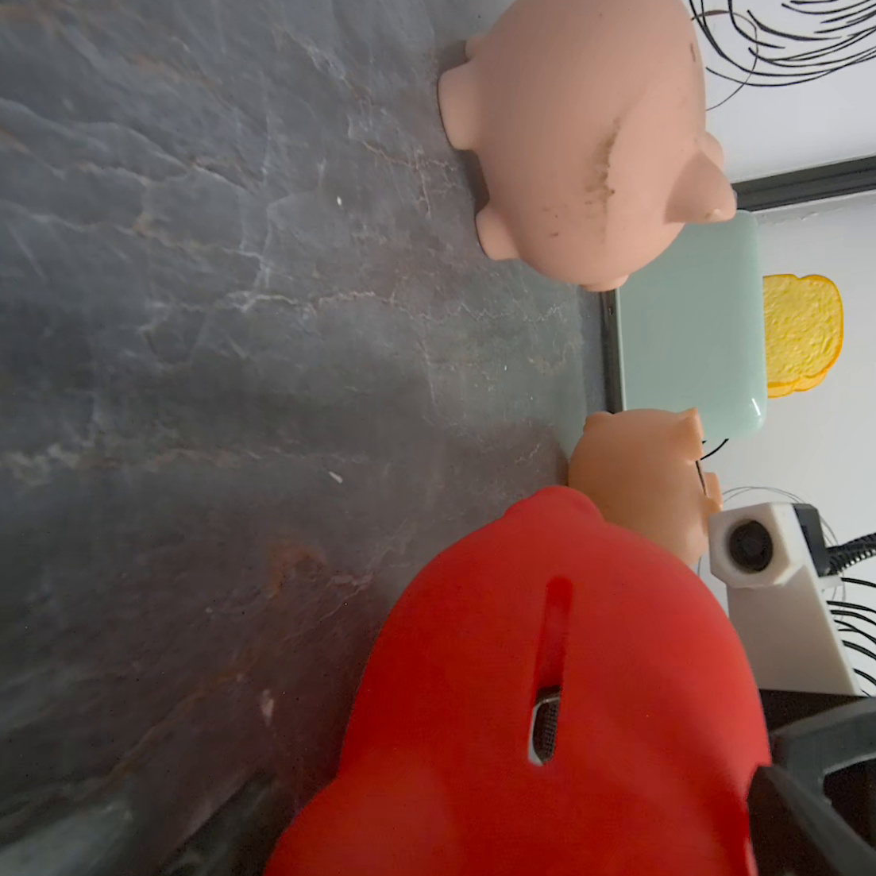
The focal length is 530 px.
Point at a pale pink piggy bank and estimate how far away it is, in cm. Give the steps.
Location: (576, 96)
Opposite edges: (479, 157), (704, 103)
Apparent size = √((704 - 479)² + (157 - 103)²) = 231 px
Physical size ≈ 9.1 cm
Depth = focal length × physical size / apparent size = 530 × 9.1 / 231 = 20.9 cm
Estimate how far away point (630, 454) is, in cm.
35.5
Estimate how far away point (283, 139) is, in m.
0.128
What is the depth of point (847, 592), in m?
0.677
